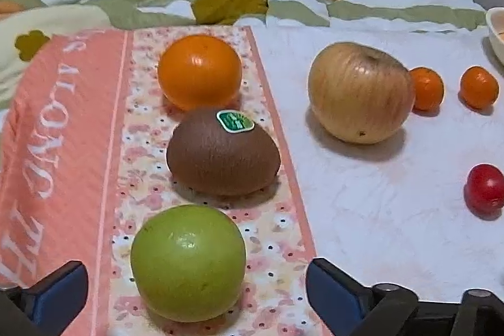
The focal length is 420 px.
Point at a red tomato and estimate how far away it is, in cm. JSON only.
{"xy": [486, 192], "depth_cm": 22.2}
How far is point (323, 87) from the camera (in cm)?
25.1
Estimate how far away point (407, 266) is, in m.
0.211
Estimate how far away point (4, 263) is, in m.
0.183
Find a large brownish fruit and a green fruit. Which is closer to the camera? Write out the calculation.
Large brownish fruit: pixel (361, 89), depth ≈ 23.5 cm
Green fruit: pixel (188, 255), depth ≈ 16.3 cm
Comparison: 16.3 < 23.5
Answer: green fruit
